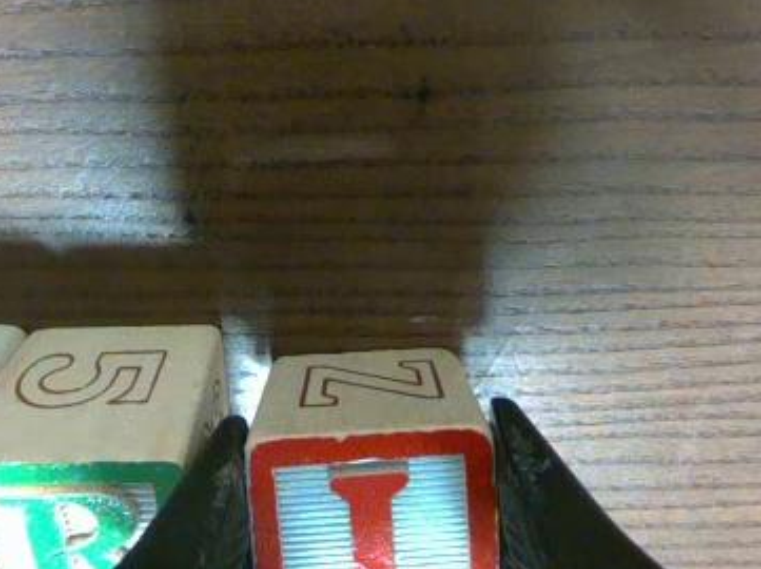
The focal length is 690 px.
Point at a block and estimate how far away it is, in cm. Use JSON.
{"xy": [369, 445], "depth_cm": 8.1}
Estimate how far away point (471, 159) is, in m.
0.10
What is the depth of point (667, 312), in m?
0.11
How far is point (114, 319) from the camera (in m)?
0.11
